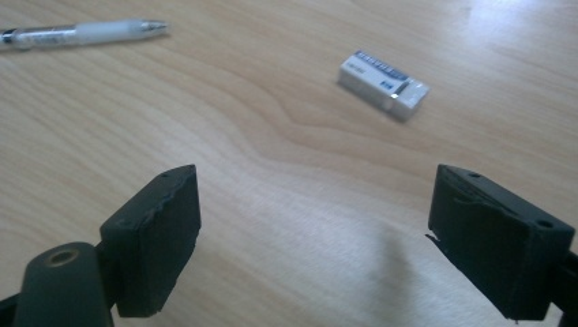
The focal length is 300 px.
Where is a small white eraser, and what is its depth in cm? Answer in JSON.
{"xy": [379, 85], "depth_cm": 14.7}
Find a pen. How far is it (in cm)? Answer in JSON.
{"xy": [98, 32], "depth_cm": 17.8}
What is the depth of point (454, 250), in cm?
8.3
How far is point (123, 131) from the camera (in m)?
0.151
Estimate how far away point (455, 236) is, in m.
0.082
